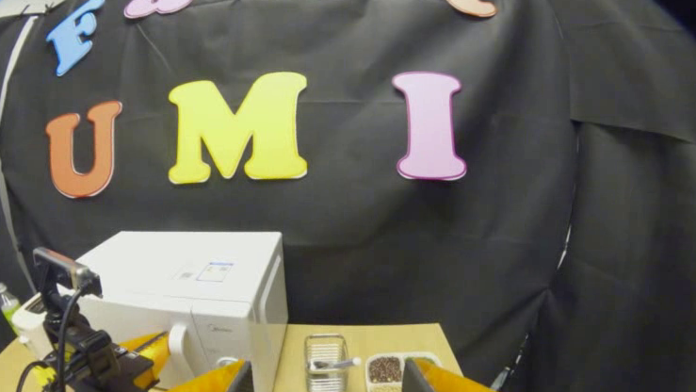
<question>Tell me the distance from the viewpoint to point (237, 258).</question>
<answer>495 mm</answer>
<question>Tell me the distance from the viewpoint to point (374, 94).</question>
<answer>687 mm</answer>
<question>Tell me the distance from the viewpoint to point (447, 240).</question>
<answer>747 mm</answer>
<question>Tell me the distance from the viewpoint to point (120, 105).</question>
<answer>618 mm</answer>
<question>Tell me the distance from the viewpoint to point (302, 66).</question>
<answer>668 mm</answer>
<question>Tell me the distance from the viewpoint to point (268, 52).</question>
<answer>659 mm</answer>
